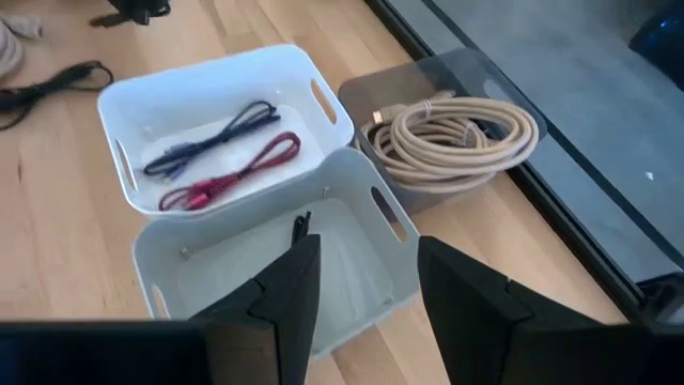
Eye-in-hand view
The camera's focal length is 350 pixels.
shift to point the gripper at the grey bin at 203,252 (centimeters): left by 13.6, then down by 11.0
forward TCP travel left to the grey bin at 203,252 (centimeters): 18.6
